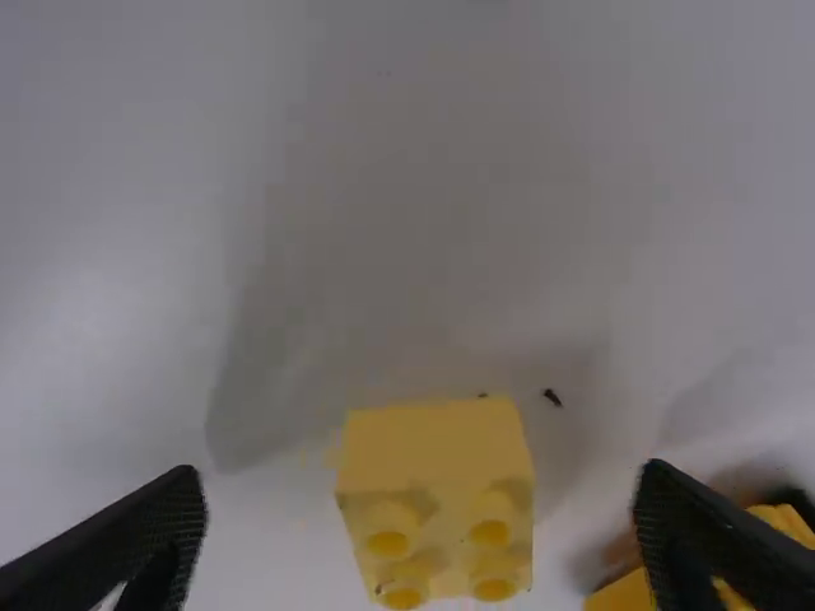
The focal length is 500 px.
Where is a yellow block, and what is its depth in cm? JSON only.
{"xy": [436, 465], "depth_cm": 7.7}
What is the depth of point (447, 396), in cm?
9.4
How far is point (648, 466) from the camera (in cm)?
9.0
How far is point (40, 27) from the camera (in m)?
0.060
